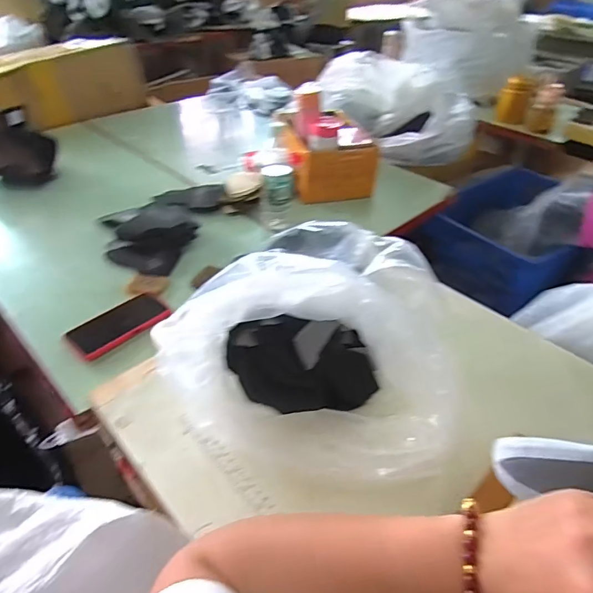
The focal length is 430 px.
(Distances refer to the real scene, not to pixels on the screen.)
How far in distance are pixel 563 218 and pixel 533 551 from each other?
4.023 feet

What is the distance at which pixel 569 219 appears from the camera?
1.218m

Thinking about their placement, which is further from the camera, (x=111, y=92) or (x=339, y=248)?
(x=111, y=92)

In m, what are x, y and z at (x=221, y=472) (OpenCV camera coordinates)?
(-0.083, 0.196, 0.479)

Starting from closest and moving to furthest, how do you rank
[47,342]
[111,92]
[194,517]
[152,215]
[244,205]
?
[194,517]
[47,342]
[152,215]
[244,205]
[111,92]

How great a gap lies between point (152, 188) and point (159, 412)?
774 mm

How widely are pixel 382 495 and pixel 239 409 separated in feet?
0.572

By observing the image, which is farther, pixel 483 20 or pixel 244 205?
pixel 483 20

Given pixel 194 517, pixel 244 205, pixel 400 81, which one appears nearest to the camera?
pixel 194 517

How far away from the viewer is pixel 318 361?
1.725ft

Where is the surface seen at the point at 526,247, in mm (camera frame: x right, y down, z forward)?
(731, -156, 1362)

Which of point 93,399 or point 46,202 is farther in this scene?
point 46,202

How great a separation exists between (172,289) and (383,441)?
0.501m

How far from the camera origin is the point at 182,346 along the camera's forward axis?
1.667ft

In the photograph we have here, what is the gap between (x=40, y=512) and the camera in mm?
441

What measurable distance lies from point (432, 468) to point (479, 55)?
1854 millimetres

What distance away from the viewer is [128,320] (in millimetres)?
777

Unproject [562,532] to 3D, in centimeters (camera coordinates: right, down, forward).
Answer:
(15.0, 13.3, 24.2)

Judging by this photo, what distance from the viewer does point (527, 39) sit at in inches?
75.81

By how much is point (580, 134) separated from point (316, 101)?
3.675 feet

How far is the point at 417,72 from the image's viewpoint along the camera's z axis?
127.2 centimetres

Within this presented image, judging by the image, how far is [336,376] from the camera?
52.2 centimetres

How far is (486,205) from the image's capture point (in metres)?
1.586
